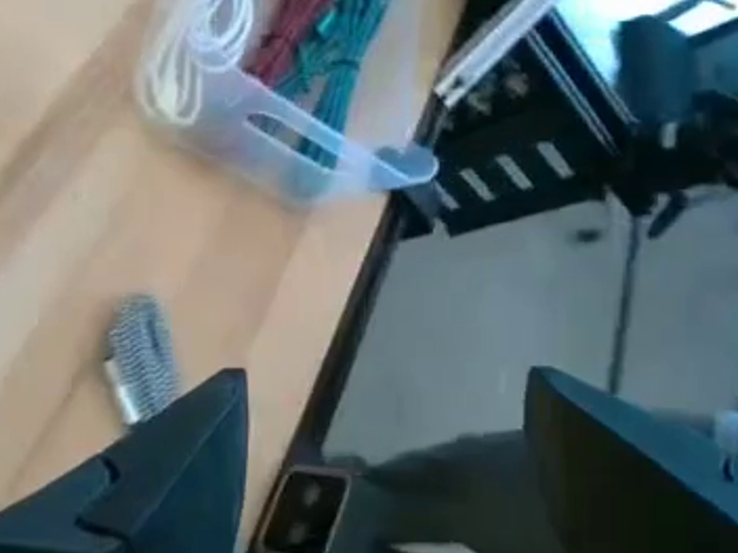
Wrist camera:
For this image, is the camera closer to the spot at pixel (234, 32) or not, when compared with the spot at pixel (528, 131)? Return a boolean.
True
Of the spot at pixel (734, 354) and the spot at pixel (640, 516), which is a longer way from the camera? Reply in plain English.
The spot at pixel (734, 354), I'd say.
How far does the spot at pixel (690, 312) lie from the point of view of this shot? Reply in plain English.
Looks like 2.805 meters.
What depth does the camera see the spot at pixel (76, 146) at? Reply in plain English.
It's roughly 0.291 meters from the lens.
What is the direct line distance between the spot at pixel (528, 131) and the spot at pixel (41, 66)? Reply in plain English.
The distance is about 0.445 meters.
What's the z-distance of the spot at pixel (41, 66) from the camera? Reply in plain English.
It's about 0.286 meters away.
